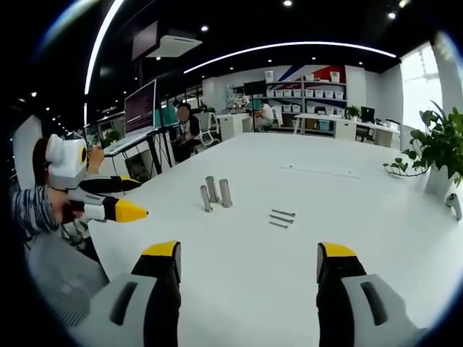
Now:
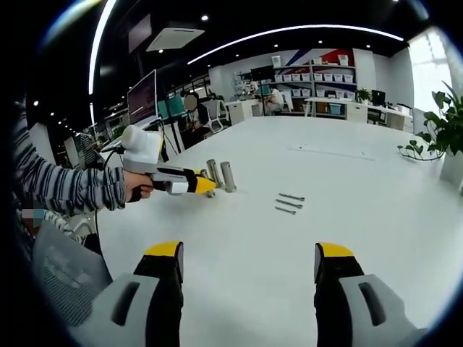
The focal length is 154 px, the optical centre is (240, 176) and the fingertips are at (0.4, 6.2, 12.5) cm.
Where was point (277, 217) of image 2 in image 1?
[271, 231]
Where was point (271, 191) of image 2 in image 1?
[265, 207]
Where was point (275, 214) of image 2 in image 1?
[269, 228]
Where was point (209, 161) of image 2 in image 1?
[208, 178]
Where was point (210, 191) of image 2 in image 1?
[207, 206]
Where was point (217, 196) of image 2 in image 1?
[214, 210]
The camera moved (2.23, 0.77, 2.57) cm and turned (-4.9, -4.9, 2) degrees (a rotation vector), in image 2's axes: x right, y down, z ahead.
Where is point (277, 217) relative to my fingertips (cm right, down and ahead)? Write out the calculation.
Same point in image 1: (271, 231)
Lens distortion: small
Corrected for the turn = (271, 231) rotated by (4.9, 4.9, -2) degrees = (286, 216)
Shift in x = 286 - 277 = 9 px, too small to triangulate
Estimated depth ≈ 24.5 cm
Right of the camera ≈ 6.2 cm
Down from the camera ≈ 6.8 cm
From the fingertips = (right, down, depth) - fingertips = (6.2, 6.8, 24.5) - (0.4, 6.2, 12.5) = (5.8, 0.6, 12.0) cm
Between the fingers? no
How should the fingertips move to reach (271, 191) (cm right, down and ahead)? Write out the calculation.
Same point in image 1: (265, 207)
Lens distortion: small
Corrected for the turn = (265, 207) rotated by (4.9, 4.9, -2) degrees = (279, 193)
Shift in x = 279 - 271 = 8 px, too small to triangulate
Estimated depth ≈ 31.0 cm
Right of the camera = (x - centre x) × depth / focal length = (271 - 240) × 31.0 / 154 = 6.2 cm
Down from the camera = (y - centre y) × depth / focal length = (191 - 176) × 31.0 / 154 = 3.0 cm
From the fingertips = (right, down, depth) - fingertips = (6.2, 3.0, 31.0) - (0.4, 6.2, 12.5) = (5.8, -3.2, 18.5) cm
Between the fingers? no
